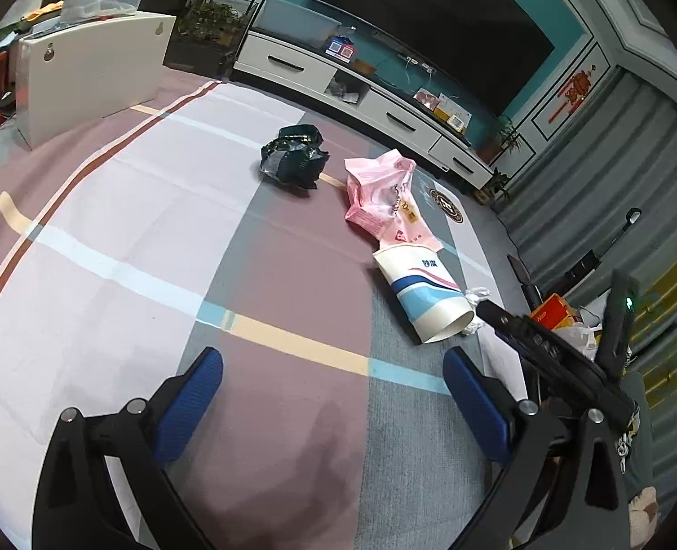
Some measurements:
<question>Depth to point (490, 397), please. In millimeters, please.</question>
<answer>74 mm.</answer>
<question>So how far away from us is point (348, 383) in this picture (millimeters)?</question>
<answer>178 mm.</answer>
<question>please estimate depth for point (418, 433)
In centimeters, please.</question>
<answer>18.0 cm.</answer>
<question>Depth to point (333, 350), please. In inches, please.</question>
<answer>7.4 in.</answer>
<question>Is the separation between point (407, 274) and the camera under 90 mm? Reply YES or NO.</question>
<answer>NO.</answer>
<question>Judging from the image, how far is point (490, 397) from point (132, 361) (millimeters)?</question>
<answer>167 mm.</answer>
